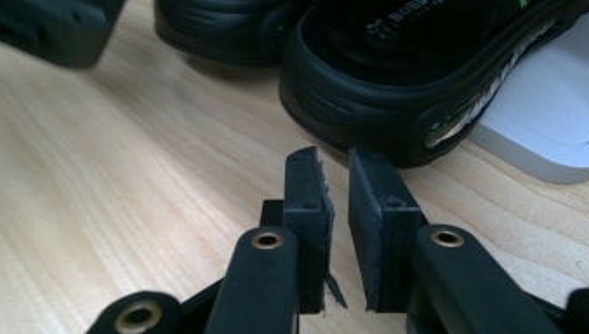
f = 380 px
farther from camera (point (37, 204) vs point (390, 63)):
point (37, 204)
estimated depth of point (186, 73):
18.5 cm
depth of point (242, 82):
17.9 cm
point (28, 303) camera range:
13.6 cm
direct distance point (16, 260)–point (37, 204):
2.3 cm
estimated depth of point (534, 82):
15.1 cm
viewer distance to point (16, 260):
14.5 cm
